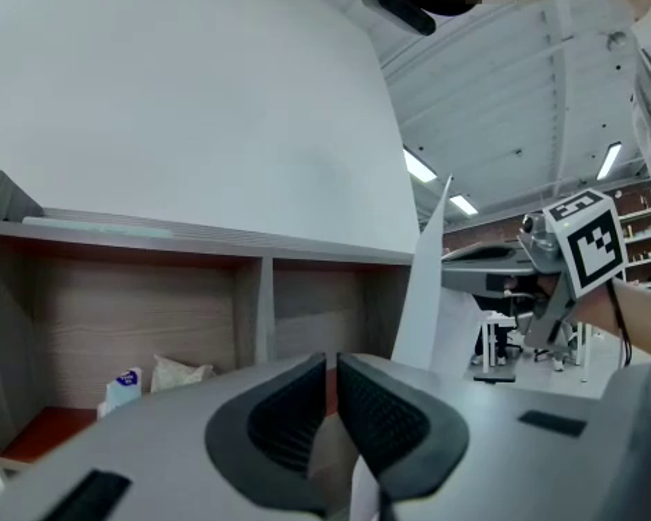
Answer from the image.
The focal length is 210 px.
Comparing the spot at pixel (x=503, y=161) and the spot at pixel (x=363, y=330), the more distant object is the spot at pixel (x=503, y=161).
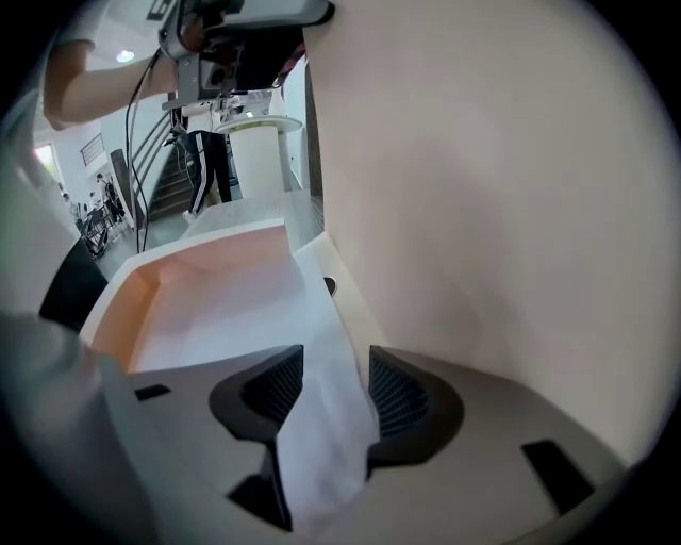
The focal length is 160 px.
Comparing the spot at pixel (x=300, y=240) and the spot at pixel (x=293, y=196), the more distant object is the spot at pixel (x=293, y=196).
